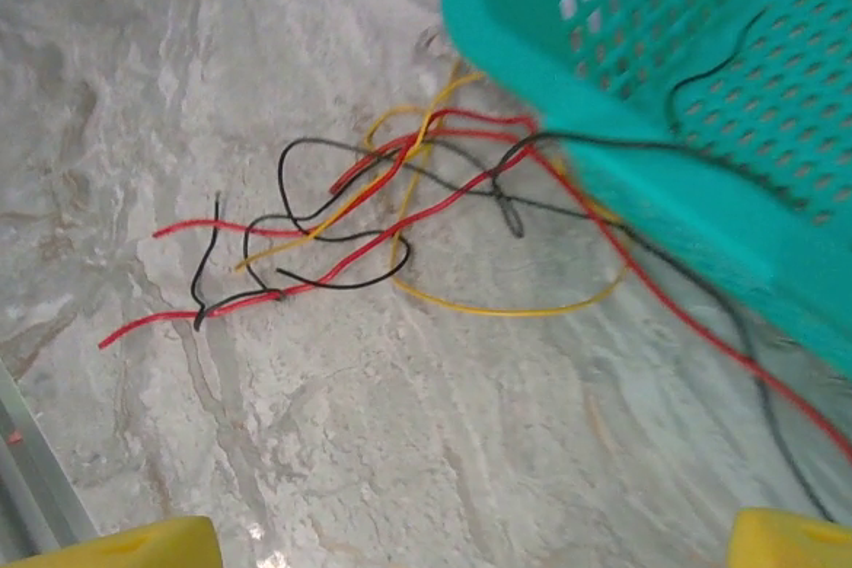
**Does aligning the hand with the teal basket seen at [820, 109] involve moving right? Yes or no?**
yes

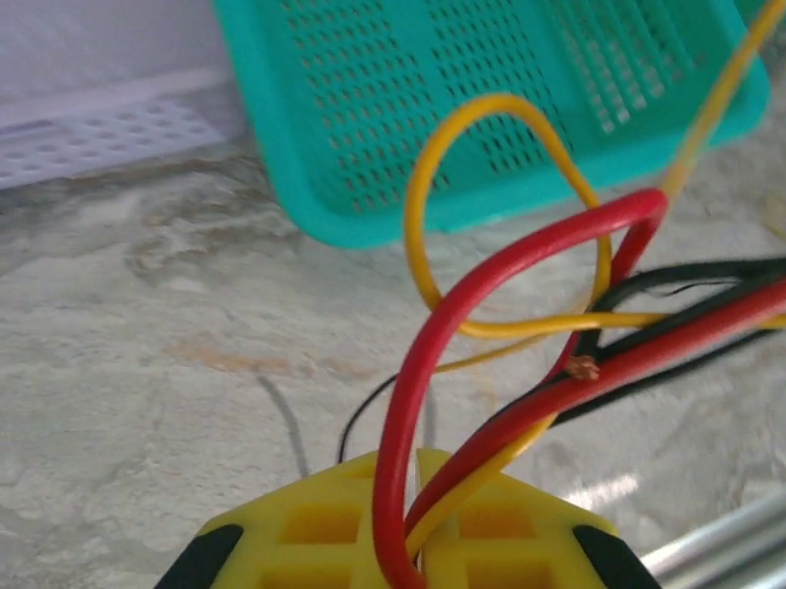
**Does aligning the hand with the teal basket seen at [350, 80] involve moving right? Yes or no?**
no

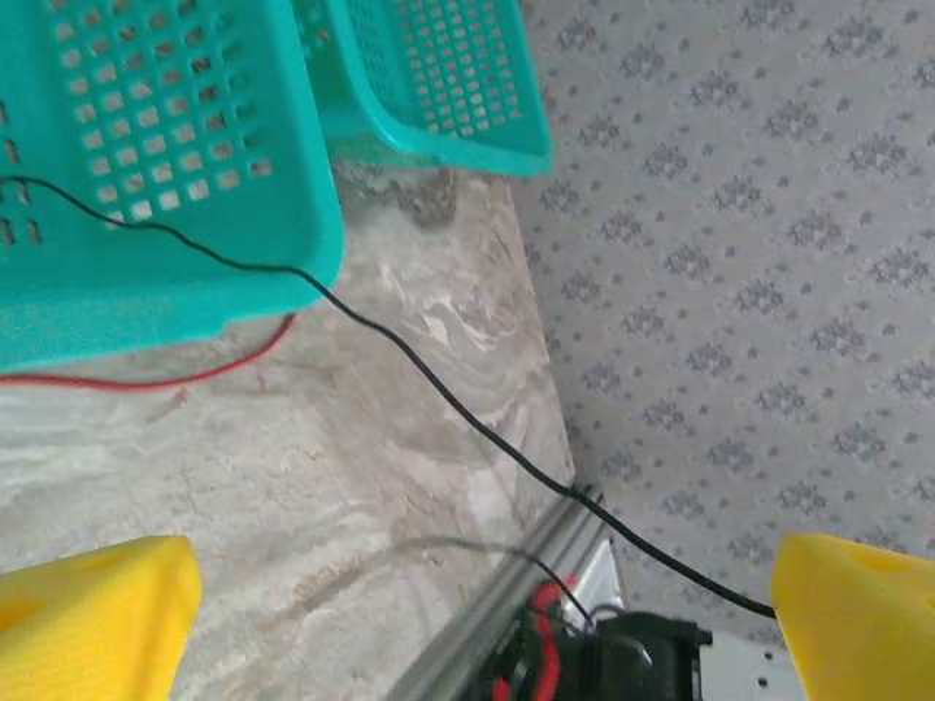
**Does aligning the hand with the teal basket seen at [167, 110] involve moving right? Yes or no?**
no

